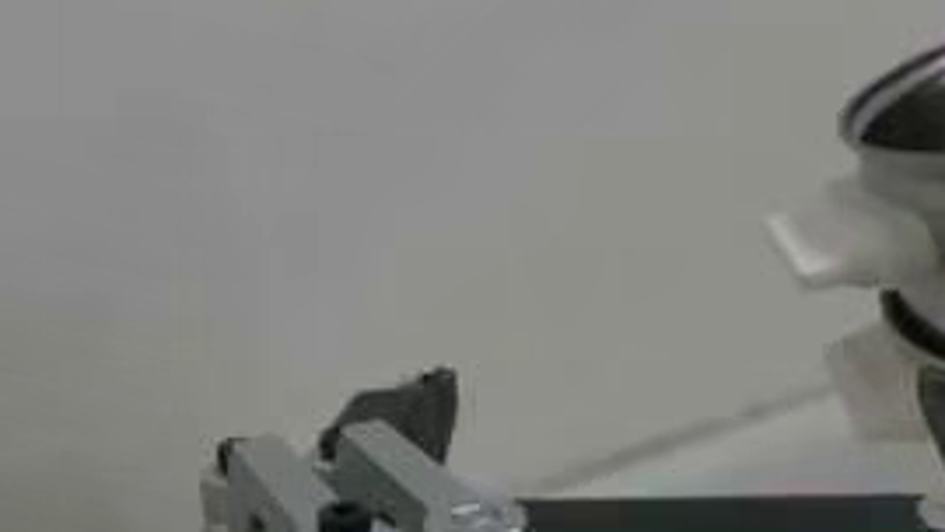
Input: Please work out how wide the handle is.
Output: 4 cm
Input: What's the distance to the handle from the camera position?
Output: 39 cm
